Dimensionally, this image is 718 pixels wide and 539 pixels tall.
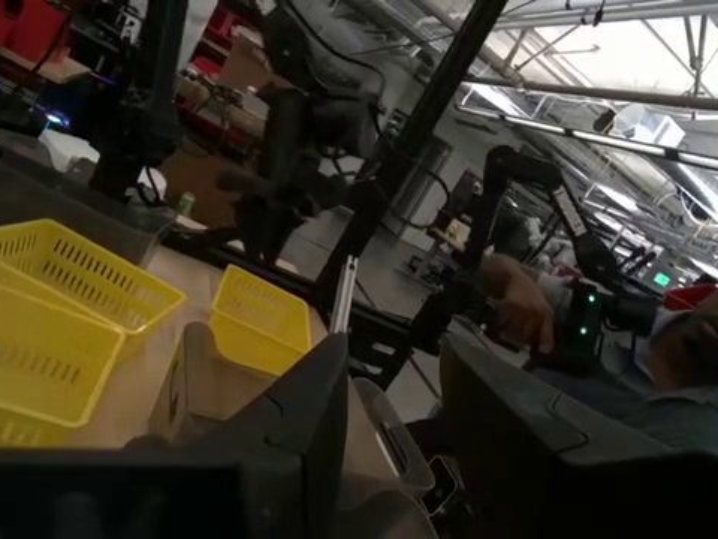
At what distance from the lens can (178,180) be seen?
7.928ft

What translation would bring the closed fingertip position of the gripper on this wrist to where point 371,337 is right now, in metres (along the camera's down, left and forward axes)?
(0.099, -0.013, 0.738)

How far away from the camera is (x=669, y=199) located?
4.384 meters

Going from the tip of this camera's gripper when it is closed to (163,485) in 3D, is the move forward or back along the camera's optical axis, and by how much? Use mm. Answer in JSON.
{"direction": "back", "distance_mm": 77}

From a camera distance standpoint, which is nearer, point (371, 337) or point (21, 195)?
point (21, 195)

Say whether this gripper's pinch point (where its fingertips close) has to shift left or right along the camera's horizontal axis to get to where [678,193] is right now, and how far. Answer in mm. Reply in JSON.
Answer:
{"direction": "right", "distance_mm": 2875}

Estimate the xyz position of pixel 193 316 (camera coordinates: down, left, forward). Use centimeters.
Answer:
(5.5, 19.3, 56.3)

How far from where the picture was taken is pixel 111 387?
39.2 cm

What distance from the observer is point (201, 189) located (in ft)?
7.969

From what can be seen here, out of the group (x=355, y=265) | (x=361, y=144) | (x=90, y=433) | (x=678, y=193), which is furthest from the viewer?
(x=678, y=193)

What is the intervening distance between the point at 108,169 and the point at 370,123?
335 millimetres

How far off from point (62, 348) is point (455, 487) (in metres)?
0.366

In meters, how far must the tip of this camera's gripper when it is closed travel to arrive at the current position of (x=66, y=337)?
0.336

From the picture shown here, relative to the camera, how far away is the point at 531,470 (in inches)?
2.52

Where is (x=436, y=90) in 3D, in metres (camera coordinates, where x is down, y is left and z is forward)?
(-0.273, -0.117, 0.741)

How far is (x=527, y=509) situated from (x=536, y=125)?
16.585 ft

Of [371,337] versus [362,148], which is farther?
[371,337]

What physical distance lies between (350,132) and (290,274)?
332mm

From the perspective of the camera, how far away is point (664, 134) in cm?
409.8

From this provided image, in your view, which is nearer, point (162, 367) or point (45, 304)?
point (45, 304)

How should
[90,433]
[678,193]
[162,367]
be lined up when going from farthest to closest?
1. [678,193]
2. [162,367]
3. [90,433]

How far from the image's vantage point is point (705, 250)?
14.048ft

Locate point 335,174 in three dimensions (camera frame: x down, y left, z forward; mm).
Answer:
(-111, 27, 566)

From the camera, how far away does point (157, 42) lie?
0.580m

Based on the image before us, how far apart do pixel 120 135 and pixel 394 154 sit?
0.385 meters

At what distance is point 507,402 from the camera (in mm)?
72
